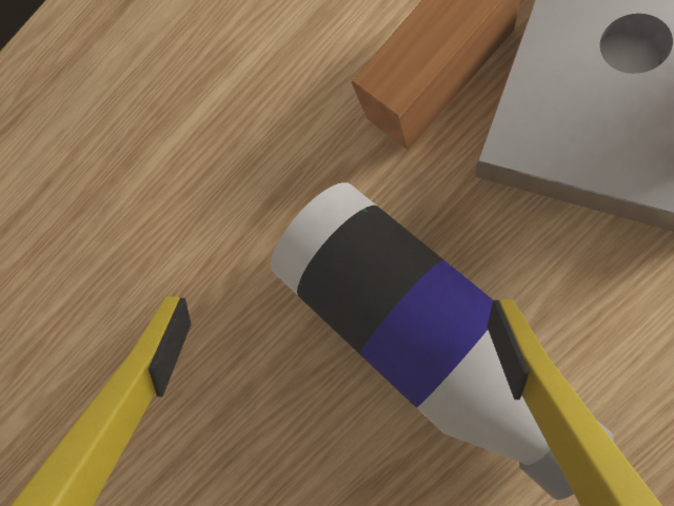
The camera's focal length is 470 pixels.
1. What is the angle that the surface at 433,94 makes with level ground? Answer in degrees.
90°.
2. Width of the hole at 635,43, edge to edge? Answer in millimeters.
25 millimeters.
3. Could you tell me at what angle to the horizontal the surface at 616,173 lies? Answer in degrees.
0°.
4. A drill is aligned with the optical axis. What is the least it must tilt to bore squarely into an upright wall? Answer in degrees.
73°.
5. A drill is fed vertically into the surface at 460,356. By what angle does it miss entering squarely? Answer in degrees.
3°.
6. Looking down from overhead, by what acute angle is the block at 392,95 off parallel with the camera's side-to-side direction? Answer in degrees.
47°.
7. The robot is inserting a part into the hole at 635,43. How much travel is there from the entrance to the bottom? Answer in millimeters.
12 millimeters.
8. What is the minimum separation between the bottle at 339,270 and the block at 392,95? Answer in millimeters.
31 millimeters.
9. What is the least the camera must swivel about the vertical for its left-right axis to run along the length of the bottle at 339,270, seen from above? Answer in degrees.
42°.
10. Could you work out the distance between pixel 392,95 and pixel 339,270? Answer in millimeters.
74 millimeters.
